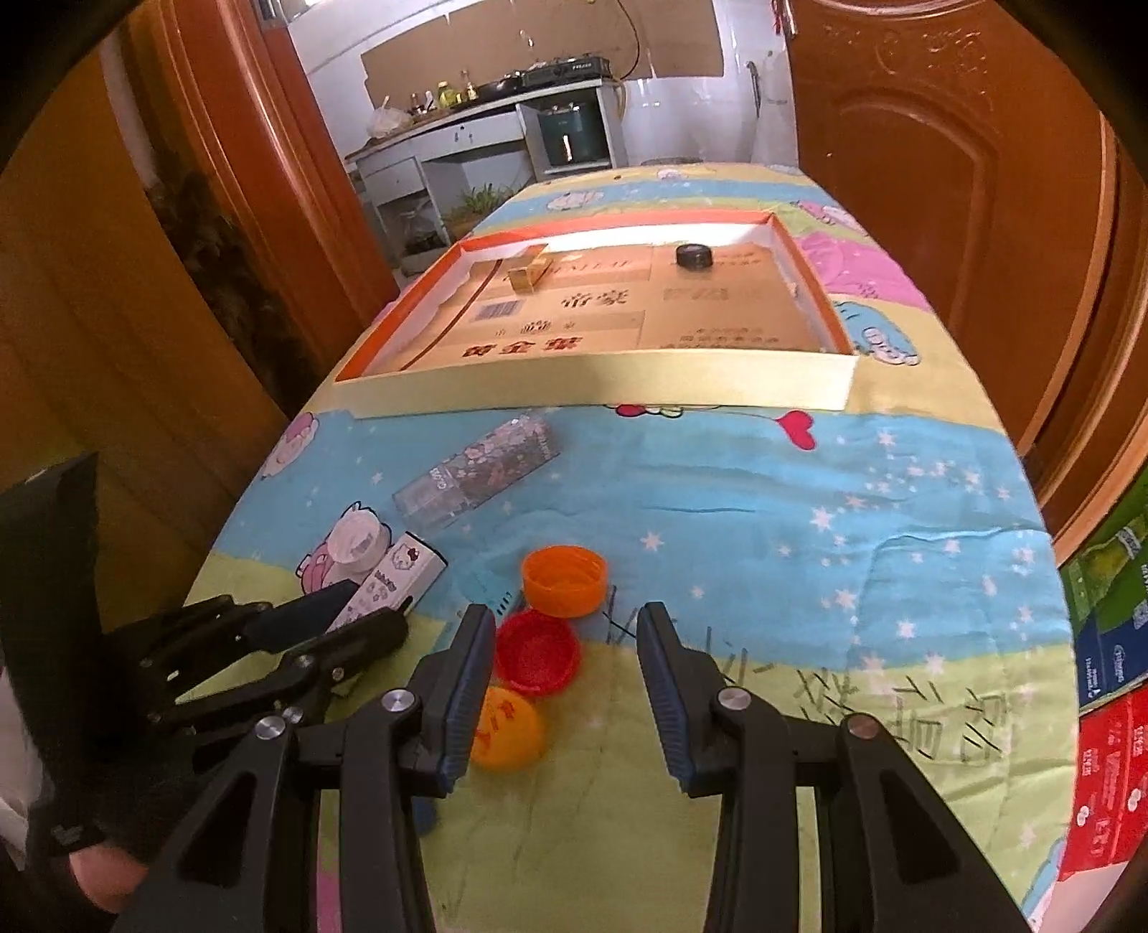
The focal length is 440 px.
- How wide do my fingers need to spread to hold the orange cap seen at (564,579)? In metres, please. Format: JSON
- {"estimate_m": 0.030}
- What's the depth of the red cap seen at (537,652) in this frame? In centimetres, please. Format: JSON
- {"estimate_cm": 14.7}
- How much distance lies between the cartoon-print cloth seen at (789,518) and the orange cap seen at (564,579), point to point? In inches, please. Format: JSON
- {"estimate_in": 3.7}
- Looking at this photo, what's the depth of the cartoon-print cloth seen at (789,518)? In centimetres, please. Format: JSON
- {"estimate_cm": 16.1}
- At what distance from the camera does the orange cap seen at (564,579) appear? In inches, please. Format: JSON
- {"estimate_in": 6.1}
